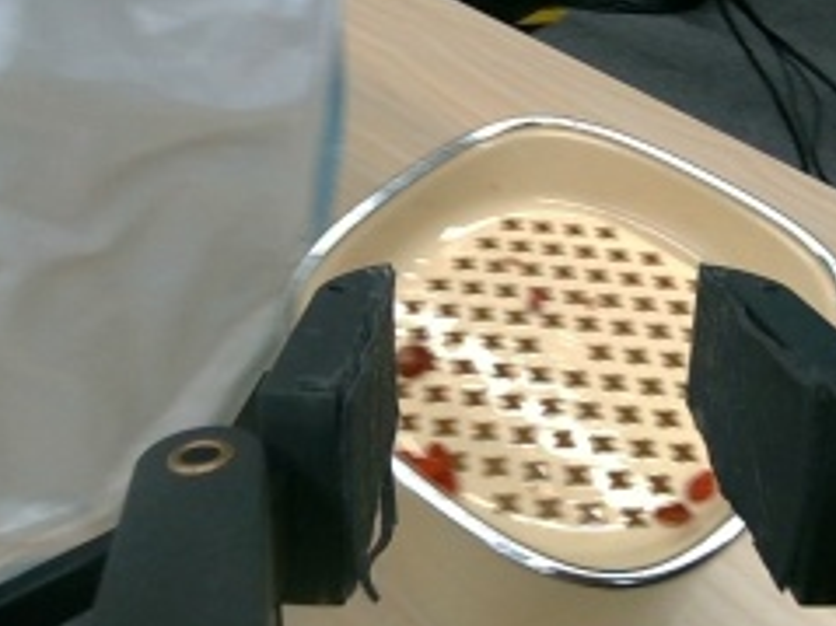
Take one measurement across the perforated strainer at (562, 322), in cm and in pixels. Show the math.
Real size ≈ 18.3 cm
Edge pixels: (412, 604), (654, 151)
Size in pixels = √((654 - 412)² + (604 - 151)²) = 514 px
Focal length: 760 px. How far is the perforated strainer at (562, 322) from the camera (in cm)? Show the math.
Depth = focal length · real size / size in pixels = 760 · 18.3 / 514 = 27.1 cm
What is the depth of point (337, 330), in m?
0.083
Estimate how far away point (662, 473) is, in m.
0.209
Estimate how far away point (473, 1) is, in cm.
168.8
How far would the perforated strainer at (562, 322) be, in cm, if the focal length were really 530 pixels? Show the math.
Depth = focal length · real size / size in pixels = 530 · 18.3 / 514 = 18.9 cm
